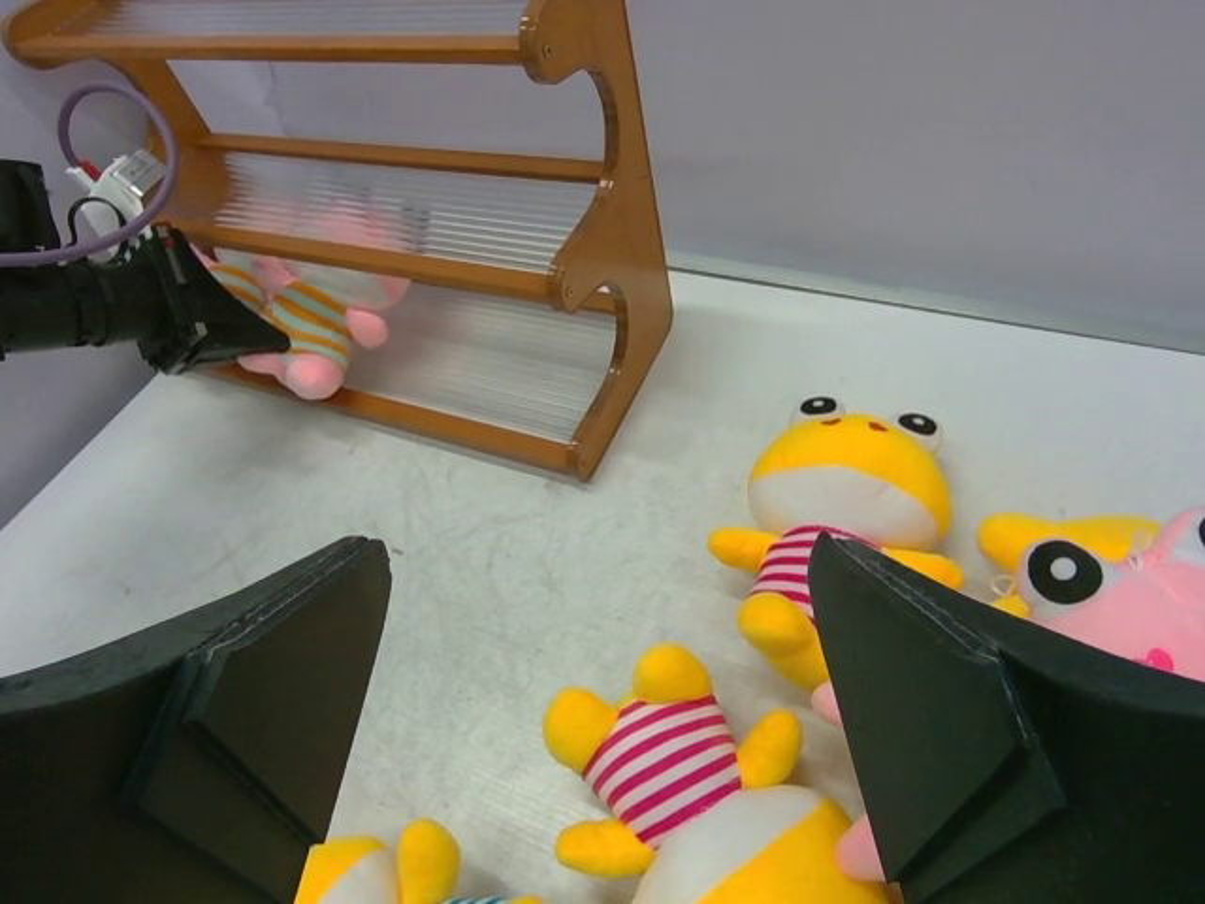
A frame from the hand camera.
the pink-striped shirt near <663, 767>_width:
0.076 m
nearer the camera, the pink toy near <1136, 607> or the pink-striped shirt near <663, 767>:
the pink toy
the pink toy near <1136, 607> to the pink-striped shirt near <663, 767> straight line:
0.220 m
